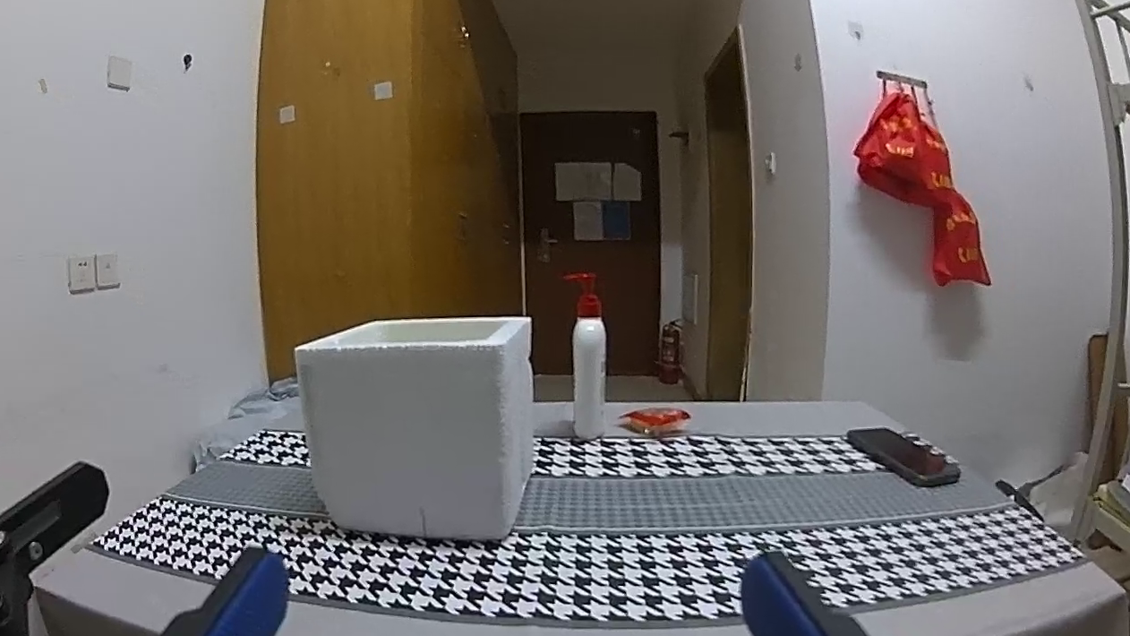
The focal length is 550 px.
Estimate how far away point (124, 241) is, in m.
1.105
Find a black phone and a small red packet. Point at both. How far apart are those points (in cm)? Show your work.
Black phone: at (922, 466), depth ≈ 48.9 cm
Small red packet: at (654, 421), depth ≈ 67.5 cm
Difference in the image plane ≈ 28.8 cm
Depth difference = 67.5 - 48.9 = 18.6 cm
Distance = √(difference in the image plane² + depth difference²) = √(28.8² + 18.6²) = 34.3 cm
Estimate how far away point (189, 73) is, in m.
1.222
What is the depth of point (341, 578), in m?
0.386
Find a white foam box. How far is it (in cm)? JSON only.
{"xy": [415, 409], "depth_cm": 41.2}
